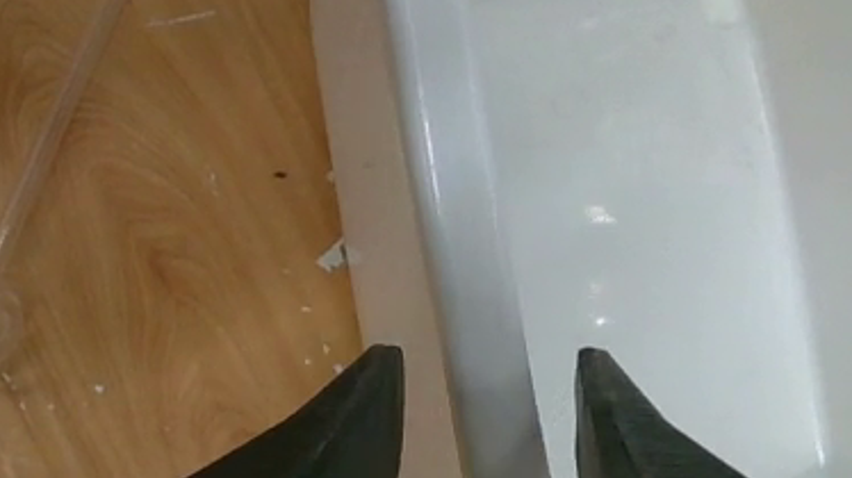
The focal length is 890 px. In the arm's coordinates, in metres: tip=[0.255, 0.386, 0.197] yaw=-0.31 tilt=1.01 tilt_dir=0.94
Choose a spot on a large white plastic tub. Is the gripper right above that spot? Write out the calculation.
Large white plastic tub: pixel (793, 64)
Where the gripper would land: (488, 370)
Error right in the image ≈ 0.195 m
Error up in the image ≈ 0.111 m
Image right, in the arm's axes = (cos(yaw), sin(yaw)) = (cos(-0.31), sin(-0.31)) = (0.952, -0.305)
Image up, in the arm's axes = (-sin(yaw), cos(yaw)) = (0.305, 0.952)
Move = error right * image right + error up * image up = 0.195 * (0.952, -0.305) + 0.111 * (0.305, 0.952) = (0.219, 0.046) m
Goal = tip + move = (0.255, 0.386) + (0.219, 0.046) = (0.474, 0.432) m
Distance to move = sqrt(0.219^2 + 0.046^2) = 0.224 m
Lined up (within 0.02 m)? 0.224 >= 0.02, so no
